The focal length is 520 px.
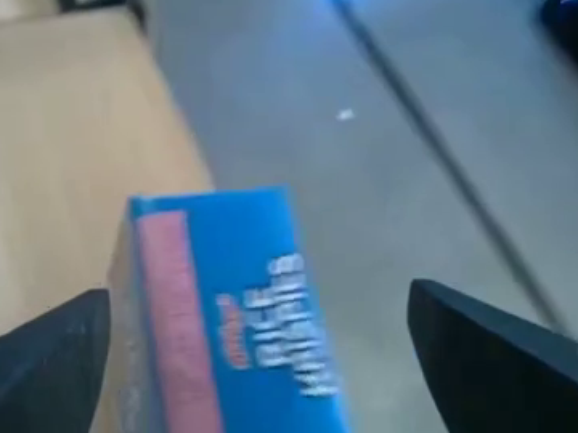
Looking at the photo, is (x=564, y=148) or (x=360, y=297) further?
(x=564, y=148)

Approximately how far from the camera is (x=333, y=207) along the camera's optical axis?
1584 mm

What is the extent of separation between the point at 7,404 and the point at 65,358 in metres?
0.016

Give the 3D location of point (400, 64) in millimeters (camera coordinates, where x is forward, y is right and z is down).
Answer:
(2002, 404, -564)

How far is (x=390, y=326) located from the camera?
57.92 inches

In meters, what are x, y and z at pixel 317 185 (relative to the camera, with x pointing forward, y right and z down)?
(1.599, 0.078, -0.094)

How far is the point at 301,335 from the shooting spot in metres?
0.120

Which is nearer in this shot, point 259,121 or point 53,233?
point 53,233

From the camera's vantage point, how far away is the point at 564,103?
2.245 metres

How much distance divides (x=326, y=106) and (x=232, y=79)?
330mm

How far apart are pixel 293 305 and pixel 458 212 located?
67.91 inches

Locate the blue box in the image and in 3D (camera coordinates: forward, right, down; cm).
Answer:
[236, 348], at (11.3, -1.2, 2.9)

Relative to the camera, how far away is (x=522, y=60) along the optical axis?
229.0cm

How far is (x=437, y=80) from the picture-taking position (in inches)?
80.06

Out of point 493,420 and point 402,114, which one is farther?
point 402,114

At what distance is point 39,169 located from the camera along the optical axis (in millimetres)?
240

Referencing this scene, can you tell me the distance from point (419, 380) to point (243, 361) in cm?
141.7

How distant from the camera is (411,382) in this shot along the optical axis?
1.416 meters
